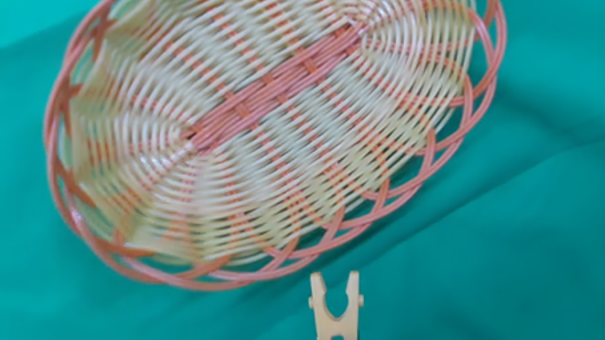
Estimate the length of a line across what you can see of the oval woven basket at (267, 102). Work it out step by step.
True size ≈ 18.4 cm
Edge pixels: (45, 130), (469, 130)
Size in pixels = 469 - 45 = 424 px
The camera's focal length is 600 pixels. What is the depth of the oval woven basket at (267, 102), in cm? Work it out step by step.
Depth = focal length * true size / size in pixels = 600 * 18.4 / 424 = 26.0 cm
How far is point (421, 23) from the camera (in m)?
0.301
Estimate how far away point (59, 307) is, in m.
0.279
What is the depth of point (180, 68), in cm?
26.7
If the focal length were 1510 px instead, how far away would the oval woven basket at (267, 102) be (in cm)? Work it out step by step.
Depth = focal length * true size / size in pixels = 1510 * 18.4 / 424 = 65.5 cm
